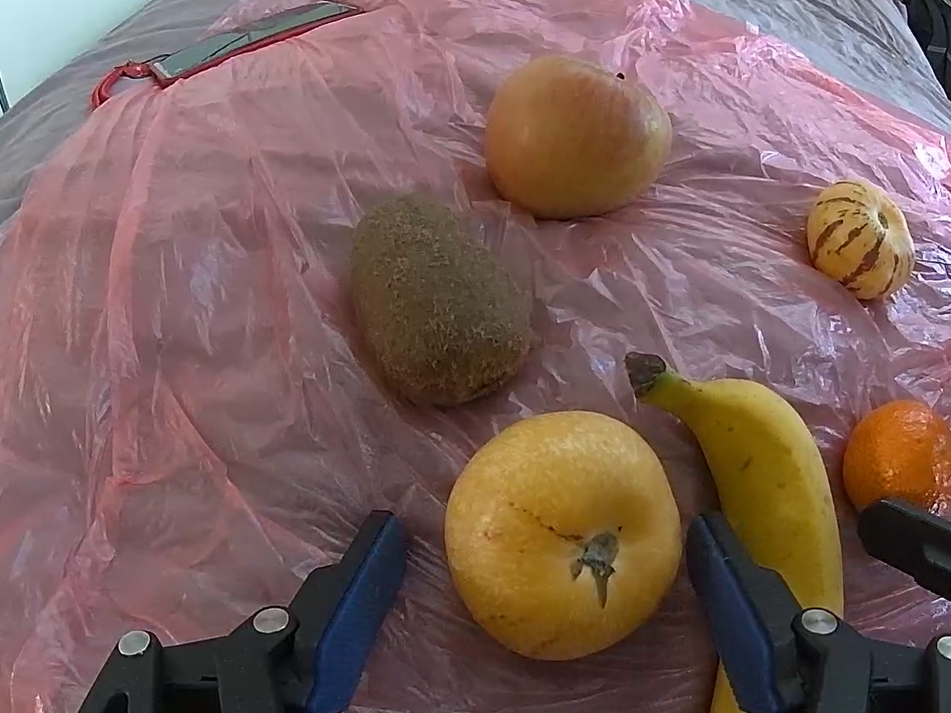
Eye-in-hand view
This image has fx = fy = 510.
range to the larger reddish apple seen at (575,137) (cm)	15.6
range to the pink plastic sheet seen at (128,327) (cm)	11.7
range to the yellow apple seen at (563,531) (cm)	9.0
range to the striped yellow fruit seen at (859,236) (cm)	16.8
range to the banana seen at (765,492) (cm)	11.6
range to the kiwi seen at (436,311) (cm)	12.7
